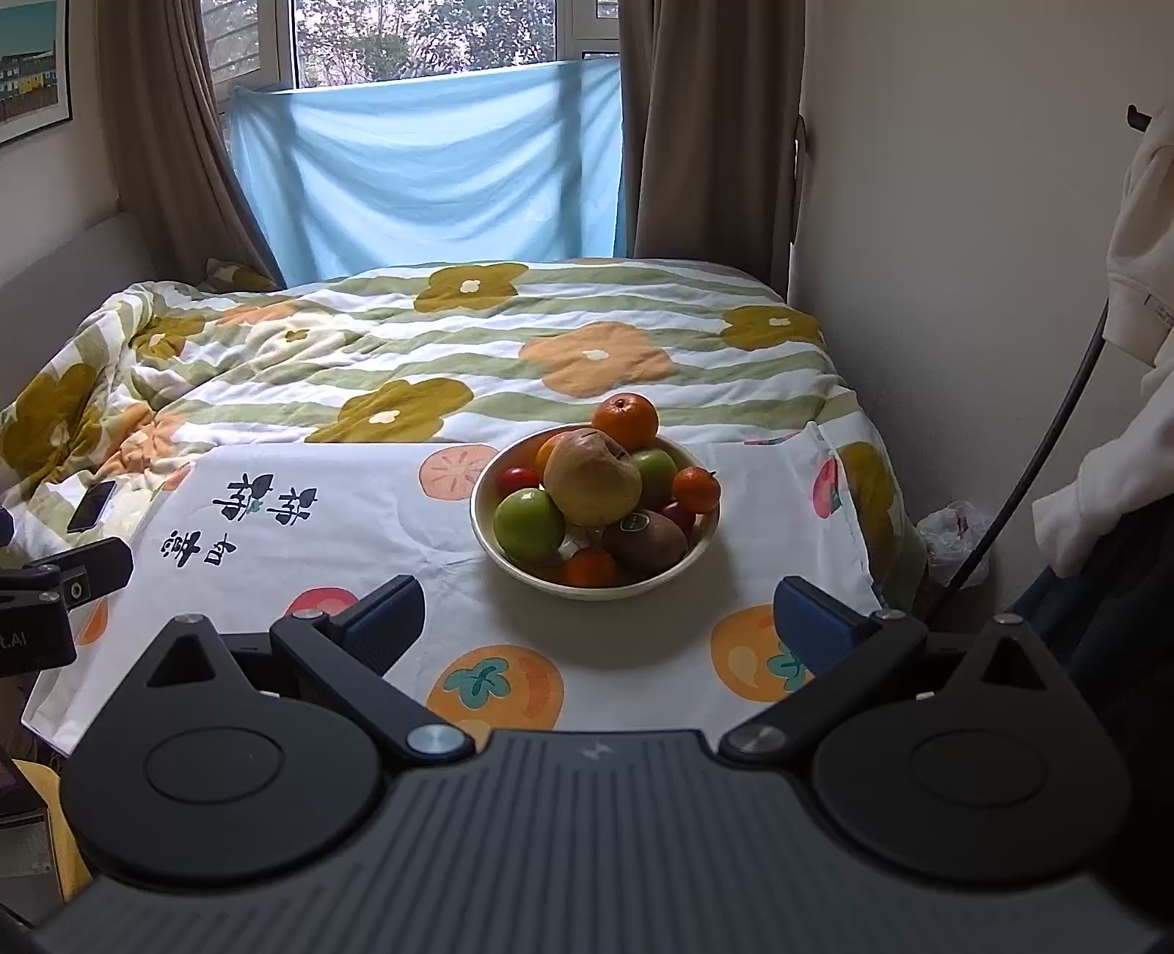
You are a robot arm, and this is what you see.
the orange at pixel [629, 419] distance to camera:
46 cm.
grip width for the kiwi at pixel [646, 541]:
5 cm.
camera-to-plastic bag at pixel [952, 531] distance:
79 cm.
